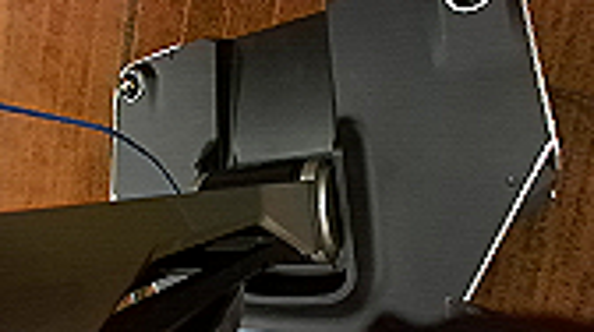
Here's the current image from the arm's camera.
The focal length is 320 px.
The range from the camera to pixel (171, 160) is 51.6 centimetres.
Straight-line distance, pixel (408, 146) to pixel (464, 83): 9.7 centimetres.
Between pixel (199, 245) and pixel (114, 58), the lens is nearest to pixel (199, 245).
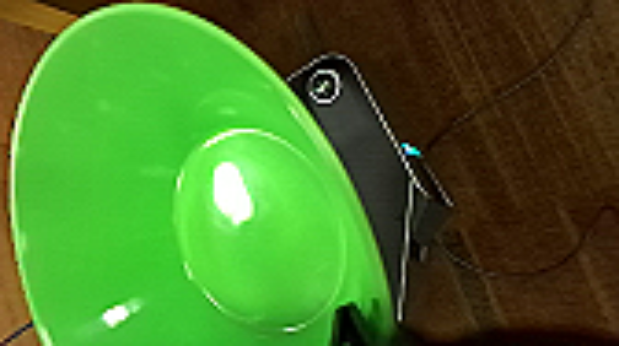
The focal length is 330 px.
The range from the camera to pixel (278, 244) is 17.2 centimetres.
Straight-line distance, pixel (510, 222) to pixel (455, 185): 13.4 centimetres.
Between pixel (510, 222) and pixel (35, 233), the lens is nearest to pixel (35, 233).
